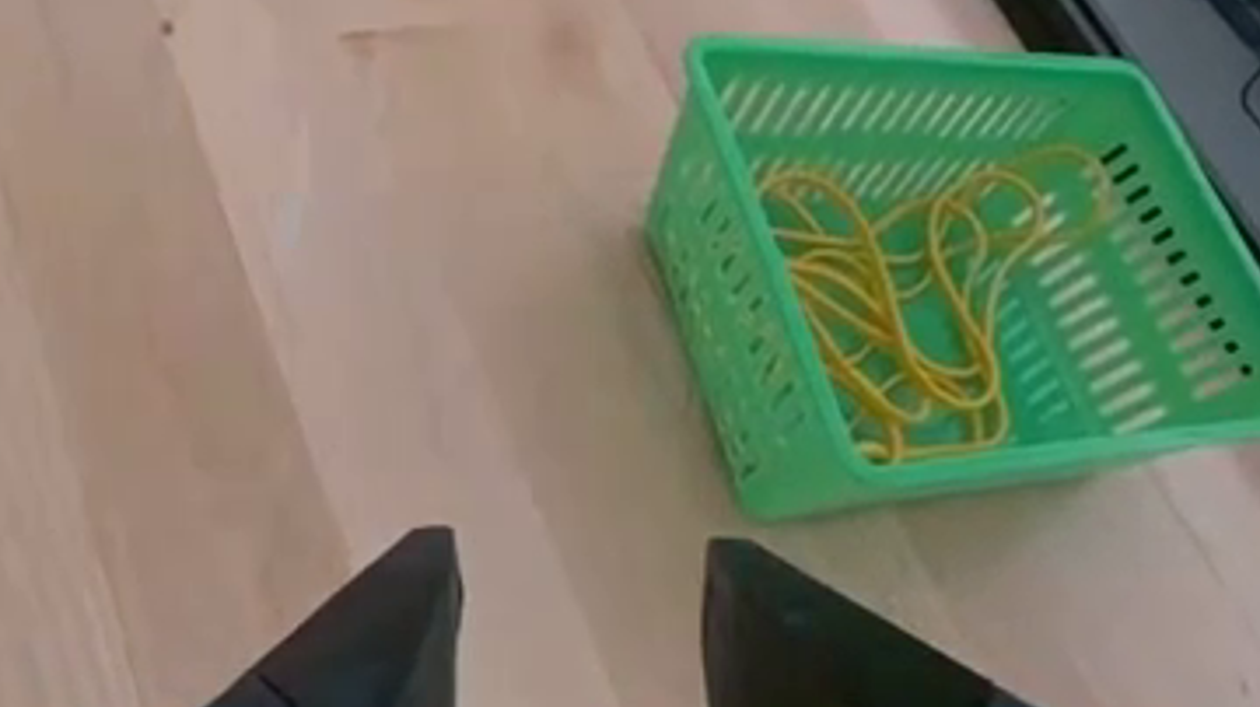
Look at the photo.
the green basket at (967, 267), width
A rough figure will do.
~0.15 meters
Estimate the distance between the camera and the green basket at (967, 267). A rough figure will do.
~0.33 meters
